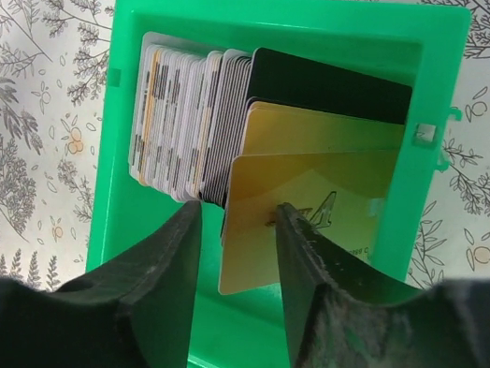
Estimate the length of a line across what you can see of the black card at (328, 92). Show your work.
True size ≈ 1.7 cm
Edge pixels: (326, 112), (333, 65)
Apparent size = sqrt((333 - 326)^2 + (112 - 65)^2) = 48 px
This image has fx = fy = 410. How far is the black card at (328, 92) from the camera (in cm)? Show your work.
Depth = focal length * true size / apparent size = 410 * 1.7 / 48 = 14.5 cm
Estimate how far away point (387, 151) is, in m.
0.17
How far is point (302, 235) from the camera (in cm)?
10.7
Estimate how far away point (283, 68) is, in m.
0.14
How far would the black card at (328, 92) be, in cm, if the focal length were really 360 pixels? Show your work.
Depth = focal length * true size / apparent size = 360 * 1.7 / 48 = 12.8 cm
